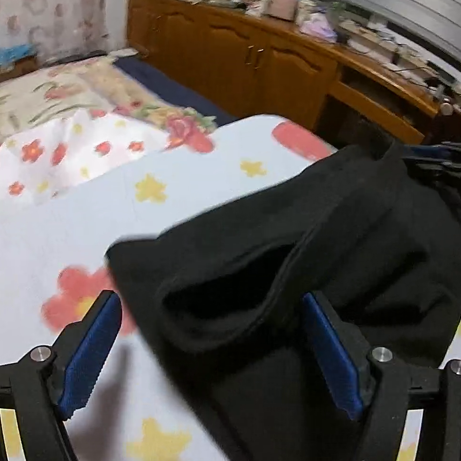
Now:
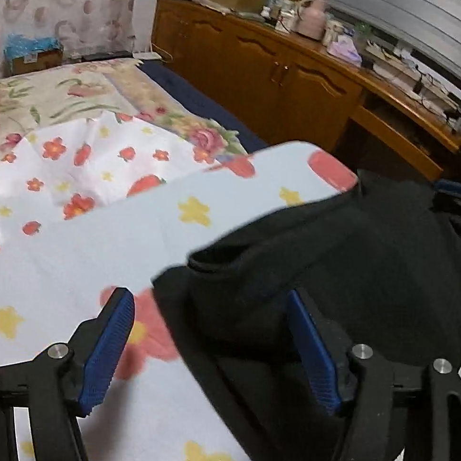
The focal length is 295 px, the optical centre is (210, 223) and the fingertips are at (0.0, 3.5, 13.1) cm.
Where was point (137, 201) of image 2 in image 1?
[94, 183]
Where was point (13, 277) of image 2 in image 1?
out of view
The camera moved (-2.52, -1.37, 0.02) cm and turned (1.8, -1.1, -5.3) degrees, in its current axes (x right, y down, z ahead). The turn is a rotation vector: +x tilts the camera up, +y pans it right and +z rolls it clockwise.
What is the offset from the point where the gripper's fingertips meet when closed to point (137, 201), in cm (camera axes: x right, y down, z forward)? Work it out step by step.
Match in image 1: (94, 183)
Lens distortion: too large to triangulate
Depth ≈ 20.6 cm
Right of the camera = (x - centre x) * depth / focal length = (137 - 210) * 20.6 / 295 = -5.1 cm
Down from the camera = (y - centre y) * depth / focal length = (201 - 223) * 20.6 / 295 = -1.5 cm
Offset = (right, down, depth) - fingertips = (-5.1, -1.5, 20.6) - (0.0, 3.5, 13.1) = (-5.1, -5.0, 7.5) cm
Would closing now pinch that exact spot? no
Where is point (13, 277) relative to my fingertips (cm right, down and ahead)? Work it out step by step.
Match in image 1: out of view, so can't triangulate
Depth ≈ 14.4 cm
Right of the camera ≈ -11.7 cm
Down from the camera ≈ 3.2 cm
Offset = (right, down, depth) - fingertips = (-11.7, 3.2, 14.4) - (0.0, 3.5, 13.1) = (-11.7, -0.3, 1.3) cm
Would closing now pinch that exact spot? no
